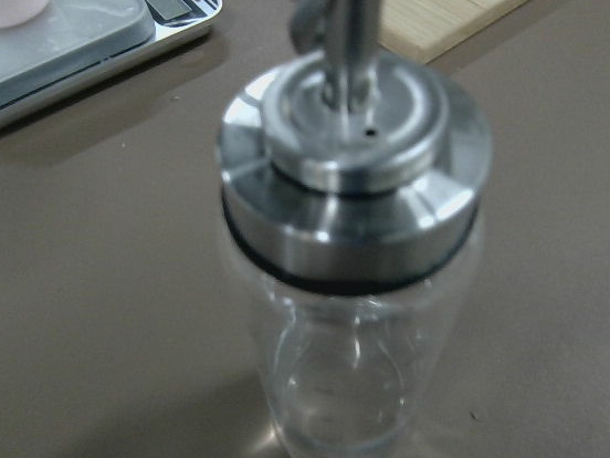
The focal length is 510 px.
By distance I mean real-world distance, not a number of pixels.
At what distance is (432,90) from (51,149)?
0.943ft

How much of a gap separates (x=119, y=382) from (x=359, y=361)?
13.7cm

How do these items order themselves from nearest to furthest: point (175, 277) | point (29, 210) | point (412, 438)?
point (412, 438) < point (175, 277) < point (29, 210)

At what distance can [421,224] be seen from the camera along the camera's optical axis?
11.1 centimetres

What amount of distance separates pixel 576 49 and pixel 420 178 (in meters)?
0.307

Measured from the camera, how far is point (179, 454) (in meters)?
0.220

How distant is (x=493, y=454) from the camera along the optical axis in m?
0.210

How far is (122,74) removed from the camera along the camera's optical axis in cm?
36.8

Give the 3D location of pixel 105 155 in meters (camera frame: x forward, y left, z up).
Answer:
(0.325, 0.126, 0.046)

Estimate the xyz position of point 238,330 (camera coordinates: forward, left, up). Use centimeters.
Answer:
(25.0, 3.3, -5.0)

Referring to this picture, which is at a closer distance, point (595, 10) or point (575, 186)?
point (575, 186)

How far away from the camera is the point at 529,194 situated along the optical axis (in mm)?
283

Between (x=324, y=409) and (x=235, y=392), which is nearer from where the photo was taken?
(x=324, y=409)

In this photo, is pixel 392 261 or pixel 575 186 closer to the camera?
pixel 392 261

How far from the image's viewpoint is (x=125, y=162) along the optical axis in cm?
32.0

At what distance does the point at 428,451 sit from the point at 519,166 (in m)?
0.170

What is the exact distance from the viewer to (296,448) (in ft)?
0.679

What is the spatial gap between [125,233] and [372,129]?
0.698ft

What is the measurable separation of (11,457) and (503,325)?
0.231 metres

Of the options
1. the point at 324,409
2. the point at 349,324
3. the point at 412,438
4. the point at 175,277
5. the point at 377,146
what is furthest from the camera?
the point at 175,277

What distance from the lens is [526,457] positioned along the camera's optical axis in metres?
0.209

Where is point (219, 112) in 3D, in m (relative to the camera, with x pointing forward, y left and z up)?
(0.340, 0.057, 0.077)

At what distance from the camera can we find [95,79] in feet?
1.150
